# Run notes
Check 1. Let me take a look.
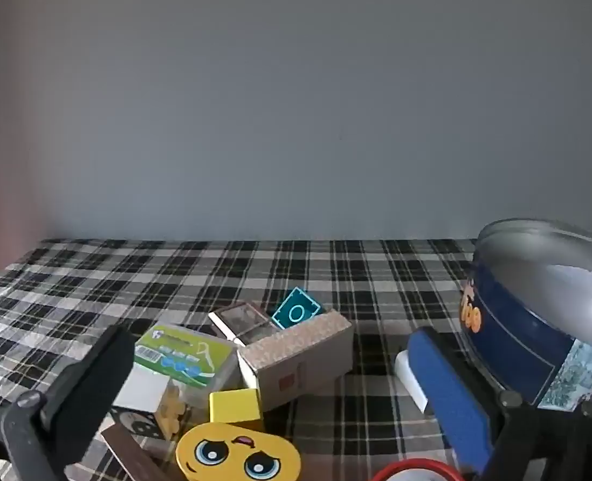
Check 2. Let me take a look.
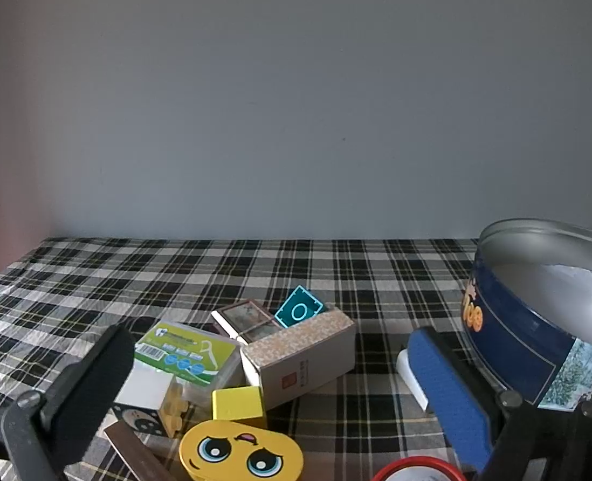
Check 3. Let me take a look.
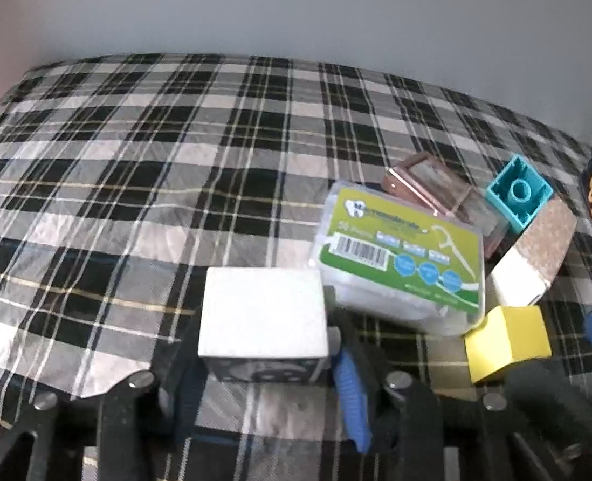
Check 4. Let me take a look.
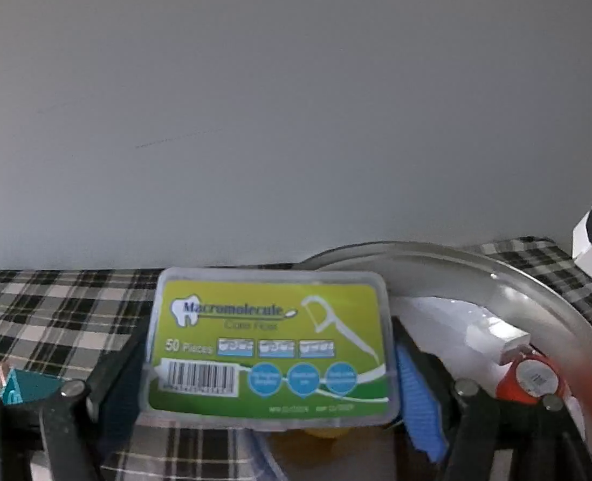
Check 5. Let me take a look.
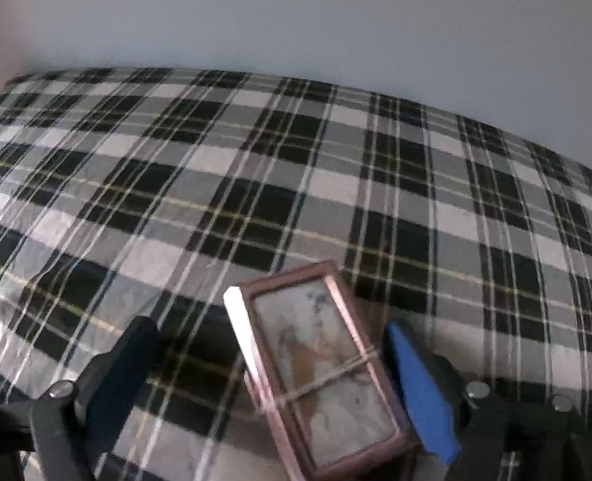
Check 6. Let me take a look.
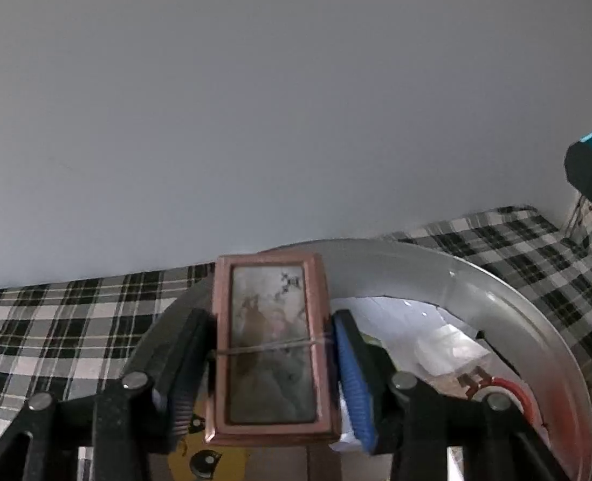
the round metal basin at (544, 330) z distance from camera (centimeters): 16.3
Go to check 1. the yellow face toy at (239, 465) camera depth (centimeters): 12.5
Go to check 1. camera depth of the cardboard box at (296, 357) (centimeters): 18.8
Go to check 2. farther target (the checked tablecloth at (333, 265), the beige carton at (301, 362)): checked tablecloth
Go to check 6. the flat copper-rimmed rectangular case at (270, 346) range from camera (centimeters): 10.1
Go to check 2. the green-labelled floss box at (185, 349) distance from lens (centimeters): 20.8
